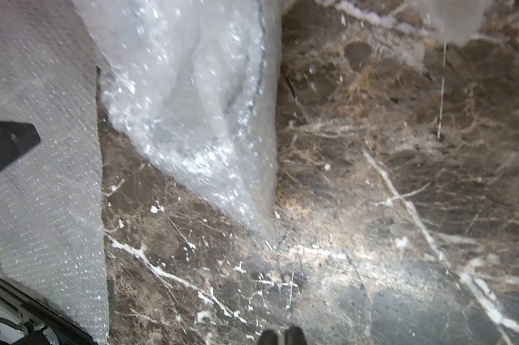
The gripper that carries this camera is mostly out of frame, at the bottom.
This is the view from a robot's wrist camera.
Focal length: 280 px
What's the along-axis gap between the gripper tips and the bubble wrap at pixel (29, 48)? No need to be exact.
~12 in.
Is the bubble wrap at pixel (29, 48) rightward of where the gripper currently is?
No.
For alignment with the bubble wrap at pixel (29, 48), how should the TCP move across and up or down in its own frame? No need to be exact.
Left 12 in, up 3 in.
